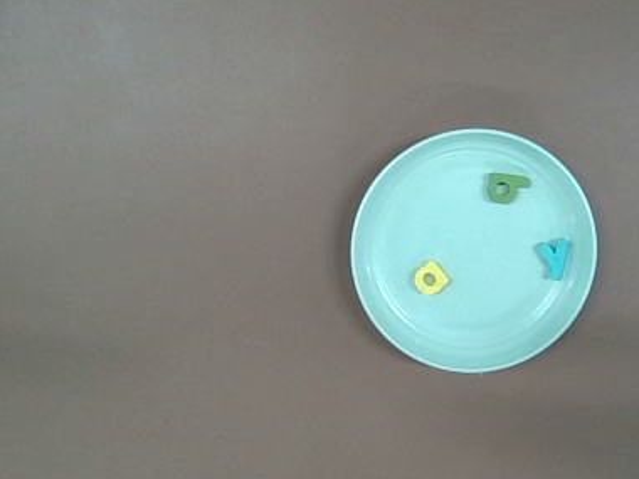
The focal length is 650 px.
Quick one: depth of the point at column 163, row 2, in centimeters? 54.5
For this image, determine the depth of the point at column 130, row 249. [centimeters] 57.3
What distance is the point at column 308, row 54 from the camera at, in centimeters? 53.7
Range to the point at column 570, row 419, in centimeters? 54.7
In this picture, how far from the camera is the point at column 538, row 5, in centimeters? 51.3
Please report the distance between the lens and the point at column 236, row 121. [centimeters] 55.0
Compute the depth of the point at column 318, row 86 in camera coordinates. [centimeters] 53.9
